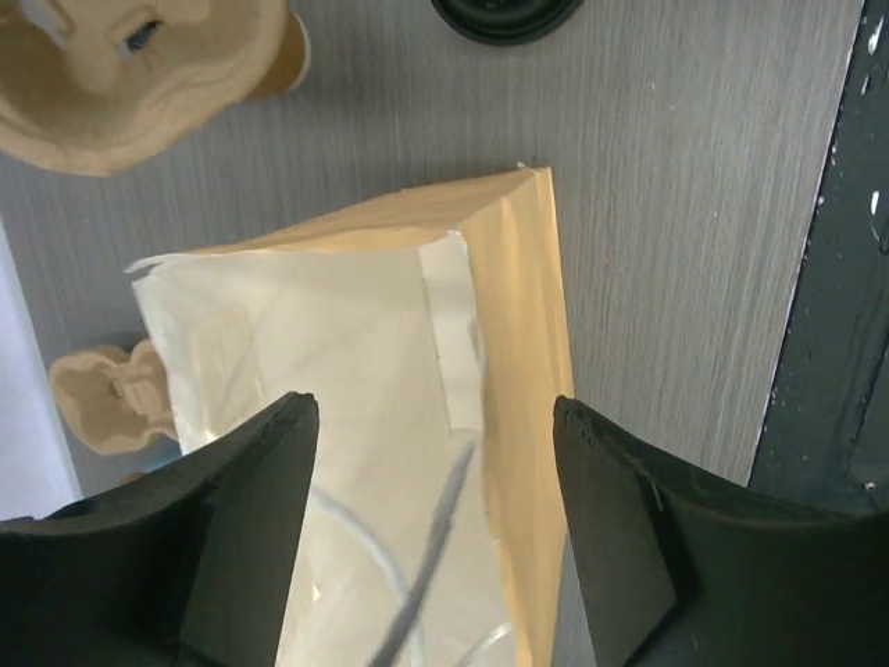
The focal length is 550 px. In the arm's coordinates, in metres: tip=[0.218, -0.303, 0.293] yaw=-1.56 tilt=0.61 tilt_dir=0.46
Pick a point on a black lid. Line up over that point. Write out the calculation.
Black lid: at (504, 27)
Going straight down, the gripper lands at: (547, 242)
Error right in the image ≈ -0.017 m
Error up in the image ≈ 0.122 m
Image right, in the arm's axes = (cos(yaw), sin(yaw)) = (cos(-1.56), sin(-1.56)) = (0.011, -1.000)
Image up, in the arm's axes = (-sin(yaw), cos(yaw)) = (1.000, 0.011)
Move = error right × image right + error up × image up = -0.017 × (0.011, -1.000) + 0.122 × (1.000, 0.011) = (0.122, 0.018) m
Target = tip + move = (0.218, -0.303) + (0.122, 0.018) = (0.340, -0.285) m
Length of the move = √(0.122² + 0.018²) = 0.123 m
Lined up before moving (within 0.02 m)? 0.123 ≥ 0.02, so no
